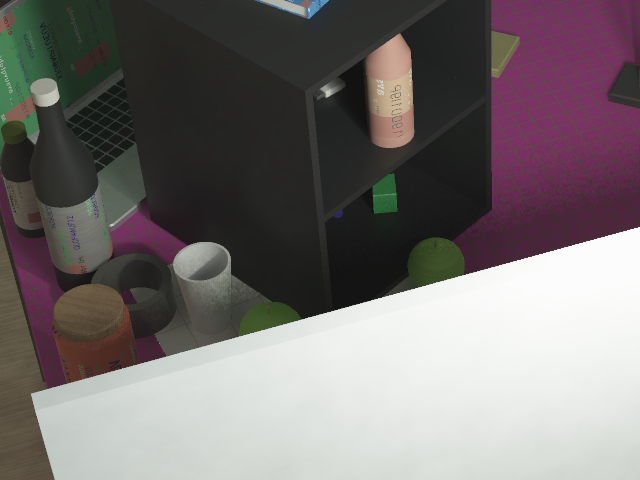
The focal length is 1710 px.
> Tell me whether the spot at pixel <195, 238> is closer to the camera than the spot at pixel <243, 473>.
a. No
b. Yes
a
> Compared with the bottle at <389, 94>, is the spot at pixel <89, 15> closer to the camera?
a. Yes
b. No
b
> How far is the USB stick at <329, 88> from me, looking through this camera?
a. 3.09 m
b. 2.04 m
b
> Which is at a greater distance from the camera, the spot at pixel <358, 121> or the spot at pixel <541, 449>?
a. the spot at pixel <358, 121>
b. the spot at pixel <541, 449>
a
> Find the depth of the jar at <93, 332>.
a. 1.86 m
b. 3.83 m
a
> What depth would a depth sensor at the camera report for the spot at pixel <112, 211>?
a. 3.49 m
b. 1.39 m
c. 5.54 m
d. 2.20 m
d
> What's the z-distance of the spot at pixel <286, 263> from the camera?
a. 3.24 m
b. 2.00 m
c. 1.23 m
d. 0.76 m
b
